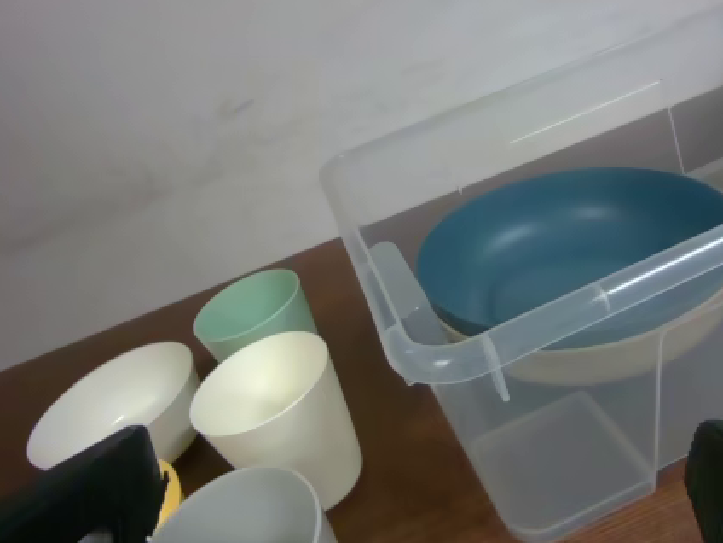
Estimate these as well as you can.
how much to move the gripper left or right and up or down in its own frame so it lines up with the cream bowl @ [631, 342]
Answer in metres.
right 0.078 meters / down 0.050 meters
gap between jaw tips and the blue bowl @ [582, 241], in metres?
0.350 meters
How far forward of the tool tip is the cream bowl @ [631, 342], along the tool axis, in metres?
0.105 meters
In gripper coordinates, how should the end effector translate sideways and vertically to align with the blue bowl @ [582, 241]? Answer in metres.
right 0.116 meters / down 0.102 meters
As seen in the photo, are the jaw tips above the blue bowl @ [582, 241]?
no
